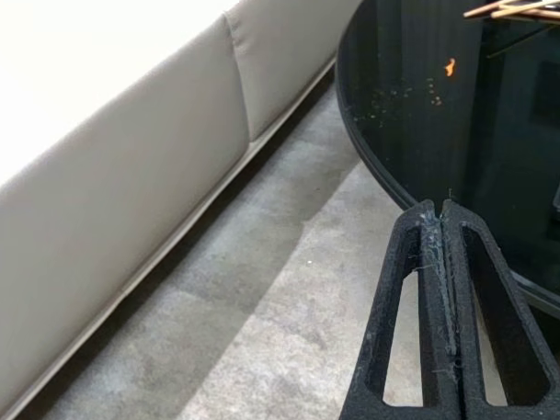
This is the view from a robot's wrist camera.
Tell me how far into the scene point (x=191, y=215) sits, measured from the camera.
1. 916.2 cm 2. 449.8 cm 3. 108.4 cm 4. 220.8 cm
3
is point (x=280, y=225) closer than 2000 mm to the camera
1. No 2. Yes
2
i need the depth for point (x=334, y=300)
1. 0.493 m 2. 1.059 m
2
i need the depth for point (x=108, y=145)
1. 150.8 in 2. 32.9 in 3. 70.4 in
2
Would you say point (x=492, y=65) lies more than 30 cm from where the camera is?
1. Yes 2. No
1
